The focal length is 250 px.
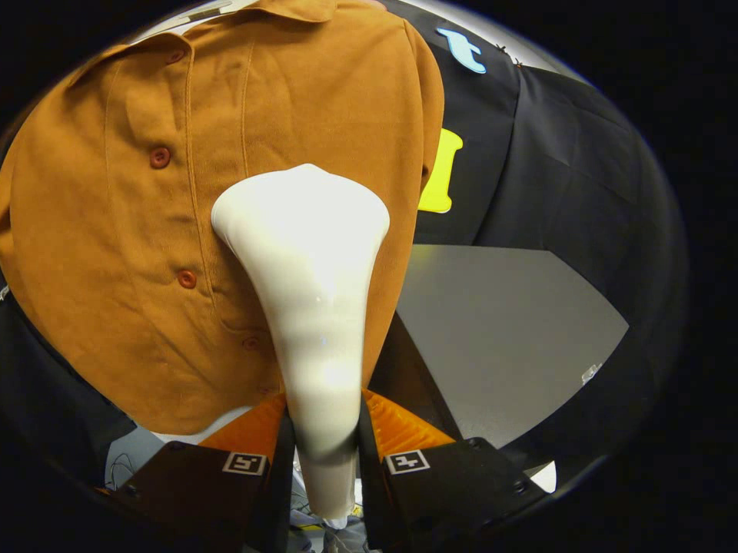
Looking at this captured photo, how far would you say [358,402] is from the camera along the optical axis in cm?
11.1

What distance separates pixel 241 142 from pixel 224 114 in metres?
0.026

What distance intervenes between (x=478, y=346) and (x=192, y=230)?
250mm

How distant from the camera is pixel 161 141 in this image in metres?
0.088

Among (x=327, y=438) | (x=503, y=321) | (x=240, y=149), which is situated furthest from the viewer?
(x=503, y=321)

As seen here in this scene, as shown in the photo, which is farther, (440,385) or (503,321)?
(503,321)

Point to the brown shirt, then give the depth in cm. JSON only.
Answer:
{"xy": [137, 253], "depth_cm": 11.7}

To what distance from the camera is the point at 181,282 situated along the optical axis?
14.0cm

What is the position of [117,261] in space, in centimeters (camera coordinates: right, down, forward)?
(-17.6, -1.6, 11.1)

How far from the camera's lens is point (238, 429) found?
0.256 feet

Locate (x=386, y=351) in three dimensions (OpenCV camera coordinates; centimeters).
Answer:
(1.9, 8.5, 24.2)

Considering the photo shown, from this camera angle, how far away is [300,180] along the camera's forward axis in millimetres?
130

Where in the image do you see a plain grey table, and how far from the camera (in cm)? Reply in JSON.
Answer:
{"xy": [506, 337], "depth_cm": 22.5}

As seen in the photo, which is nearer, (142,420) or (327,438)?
(327,438)

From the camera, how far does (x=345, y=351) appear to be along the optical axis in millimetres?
112

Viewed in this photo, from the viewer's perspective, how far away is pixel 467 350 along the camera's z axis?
20.1 cm

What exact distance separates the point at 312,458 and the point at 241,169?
18.9 centimetres

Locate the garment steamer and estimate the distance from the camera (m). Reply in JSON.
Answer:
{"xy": [308, 276], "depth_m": 0.112}

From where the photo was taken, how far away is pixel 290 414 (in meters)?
0.102

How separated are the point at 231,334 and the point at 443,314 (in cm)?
19.4
